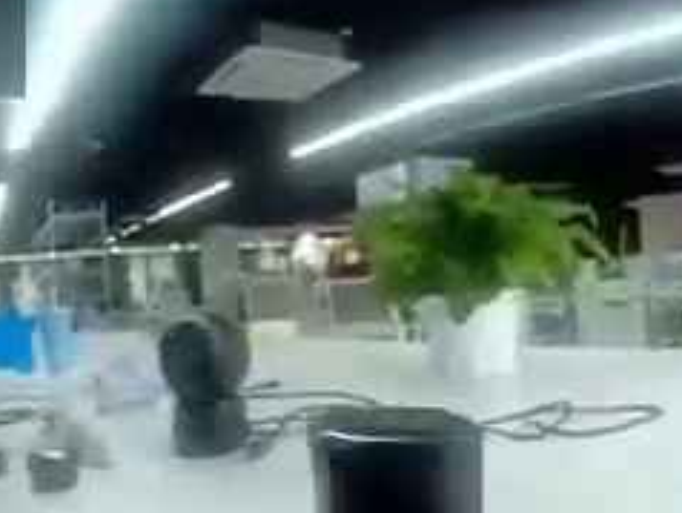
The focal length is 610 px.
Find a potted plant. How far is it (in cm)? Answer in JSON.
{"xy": [477, 242], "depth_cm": 83.2}
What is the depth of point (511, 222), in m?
0.83
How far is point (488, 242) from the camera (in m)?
0.83
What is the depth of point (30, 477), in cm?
45.6
